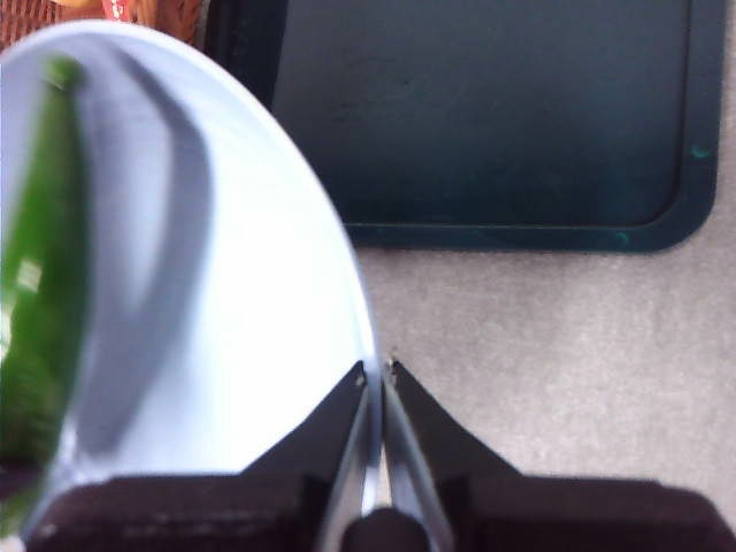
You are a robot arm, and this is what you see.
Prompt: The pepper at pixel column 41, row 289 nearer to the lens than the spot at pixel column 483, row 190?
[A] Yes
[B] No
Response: [A] Yes

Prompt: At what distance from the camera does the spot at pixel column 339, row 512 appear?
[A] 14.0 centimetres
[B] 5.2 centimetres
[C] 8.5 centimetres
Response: [C] 8.5 centimetres

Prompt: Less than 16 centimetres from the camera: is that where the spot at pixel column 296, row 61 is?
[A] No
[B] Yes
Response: [A] No

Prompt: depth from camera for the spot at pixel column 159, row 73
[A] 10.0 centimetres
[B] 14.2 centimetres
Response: [B] 14.2 centimetres

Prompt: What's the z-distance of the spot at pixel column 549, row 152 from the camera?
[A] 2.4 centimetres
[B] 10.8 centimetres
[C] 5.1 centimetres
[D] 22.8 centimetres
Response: [D] 22.8 centimetres

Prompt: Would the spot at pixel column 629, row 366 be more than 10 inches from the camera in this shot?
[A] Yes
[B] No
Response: [B] No

